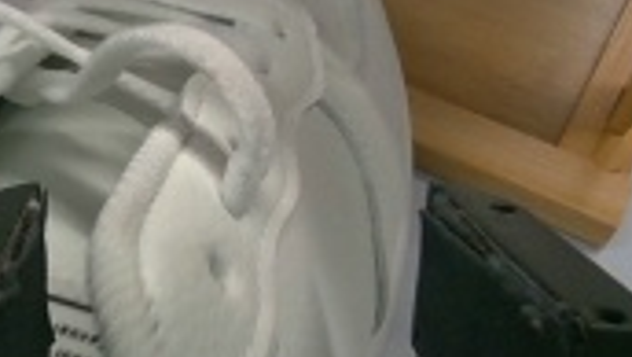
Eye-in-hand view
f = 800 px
Question: Does the gap between the lens and pixel (31,204) exceed 50 mm?
A: No
B: Yes
Answer: B: Yes

Question: what is distance of pixel (512,60) to the camera
A: 155 mm
B: 268 mm
Answer: B: 268 mm

Question: Pixel (626,296) and pixel (424,171): which one is nearer to the camera?
A: pixel (626,296)
B: pixel (424,171)
Answer: A: pixel (626,296)

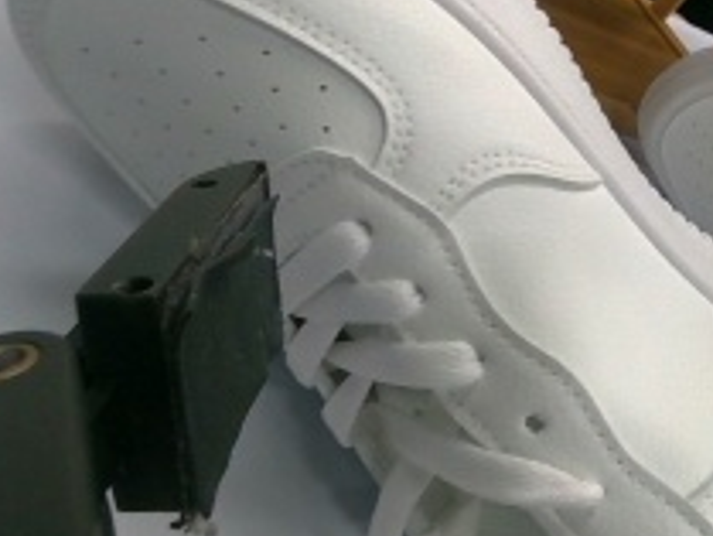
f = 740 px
Question: Does the gap between the lens and pixel (155,250) exceed 40 mm?
A: Yes
B: No
Answer: A: Yes

Question: what is distance of pixel (632,285) to the camera
A: 70 mm
B: 142 mm
Answer: B: 142 mm

Question: Pixel (438,165) and pixel (632,97): which one is nearer to the camera?
A: pixel (438,165)
B: pixel (632,97)
Answer: A: pixel (438,165)

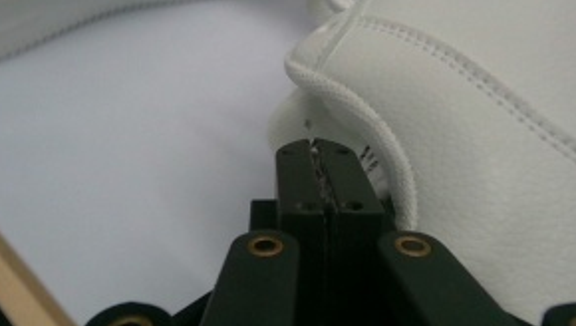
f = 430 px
Question: Does the gap between the lens and pixel (465,28) exceed 190 mm?
A: Yes
B: No
Answer: B: No

Question: what is distance of pixel (567,295) to the camera
A: 140 mm
B: 88 mm
Answer: B: 88 mm

Question: Pixel (265,291) and pixel (523,273): which one is nearer to the camera?
A: pixel (265,291)
B: pixel (523,273)
Answer: A: pixel (265,291)

